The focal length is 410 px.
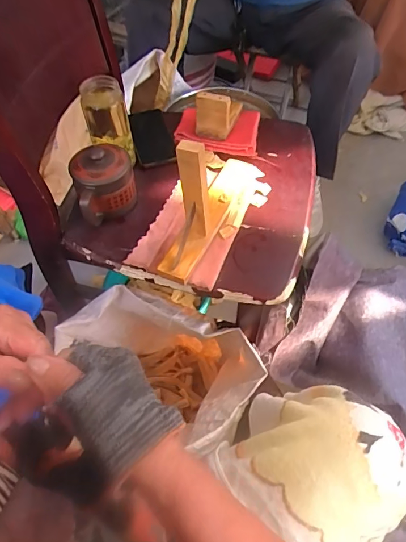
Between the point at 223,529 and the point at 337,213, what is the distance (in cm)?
107.7

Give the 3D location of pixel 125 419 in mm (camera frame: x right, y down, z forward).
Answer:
(-51, 98, 270)

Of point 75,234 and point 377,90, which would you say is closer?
point 75,234

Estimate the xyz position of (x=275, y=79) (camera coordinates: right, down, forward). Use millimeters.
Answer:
(238, -626, 1342)

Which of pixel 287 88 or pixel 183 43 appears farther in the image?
pixel 287 88

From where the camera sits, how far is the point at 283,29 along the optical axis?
100.1cm

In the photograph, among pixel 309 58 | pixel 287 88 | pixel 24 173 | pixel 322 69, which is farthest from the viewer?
pixel 287 88

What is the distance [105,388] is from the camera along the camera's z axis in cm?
27.5

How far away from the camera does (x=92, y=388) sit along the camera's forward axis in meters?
0.27

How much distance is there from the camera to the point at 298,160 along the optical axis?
29.03 inches

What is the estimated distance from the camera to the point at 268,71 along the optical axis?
4.405 ft

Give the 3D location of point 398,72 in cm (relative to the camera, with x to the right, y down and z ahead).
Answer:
(60.1, -60.8, 126.0)

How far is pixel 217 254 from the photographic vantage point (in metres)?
0.62

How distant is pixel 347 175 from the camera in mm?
1287

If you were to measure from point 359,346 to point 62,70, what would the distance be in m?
0.66

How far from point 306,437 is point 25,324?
30.4cm

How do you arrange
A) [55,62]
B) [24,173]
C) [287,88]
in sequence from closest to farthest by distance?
1. [24,173]
2. [55,62]
3. [287,88]

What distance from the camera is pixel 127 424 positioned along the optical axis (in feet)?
0.89

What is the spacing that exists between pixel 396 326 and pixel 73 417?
0.67 meters

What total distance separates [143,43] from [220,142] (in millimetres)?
464

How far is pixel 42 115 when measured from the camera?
0.58m

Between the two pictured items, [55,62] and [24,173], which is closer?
[24,173]

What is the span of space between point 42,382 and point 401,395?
590 millimetres
